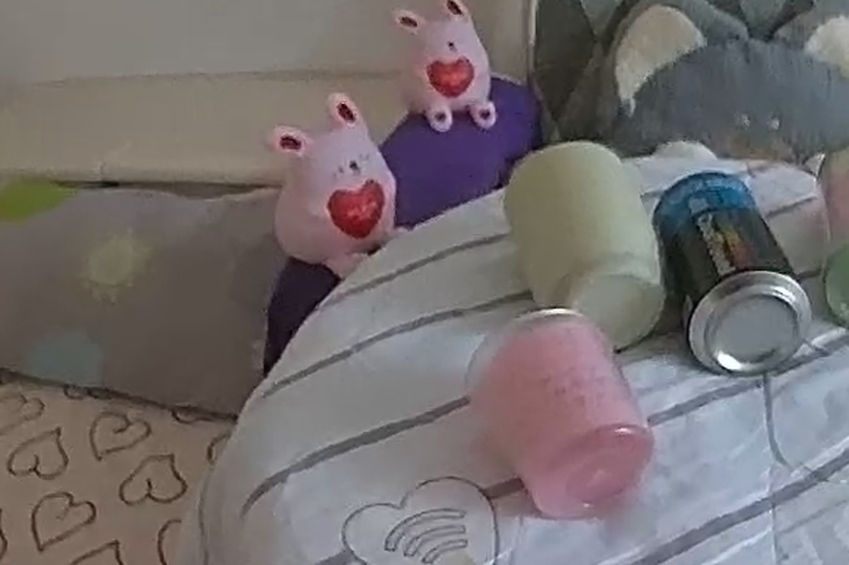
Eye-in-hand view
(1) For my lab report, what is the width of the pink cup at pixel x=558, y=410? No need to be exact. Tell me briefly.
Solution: About 6cm across.
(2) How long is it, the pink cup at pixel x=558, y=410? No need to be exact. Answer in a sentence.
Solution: It measures roughly 9cm.
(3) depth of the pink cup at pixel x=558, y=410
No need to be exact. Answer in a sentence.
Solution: It's roughly 36cm from the lens.
